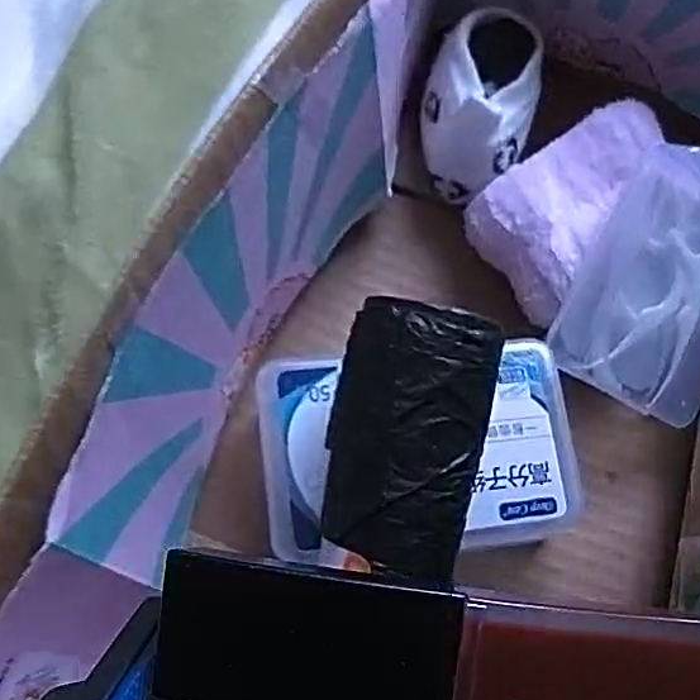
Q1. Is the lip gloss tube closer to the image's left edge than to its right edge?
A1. No

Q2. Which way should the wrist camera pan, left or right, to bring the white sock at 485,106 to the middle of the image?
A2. Right

